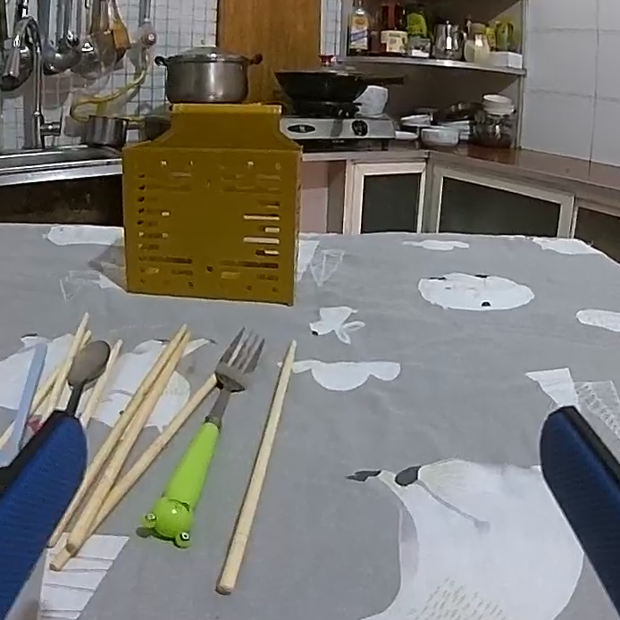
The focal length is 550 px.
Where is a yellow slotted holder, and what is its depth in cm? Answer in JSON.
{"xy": [211, 225], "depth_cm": 45.8}
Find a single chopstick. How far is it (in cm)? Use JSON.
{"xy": [262, 459], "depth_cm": 25.8}
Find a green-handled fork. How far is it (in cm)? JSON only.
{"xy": [211, 440], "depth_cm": 26.5}
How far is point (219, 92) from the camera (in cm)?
149.3
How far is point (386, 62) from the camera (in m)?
2.02
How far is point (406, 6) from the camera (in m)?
2.06
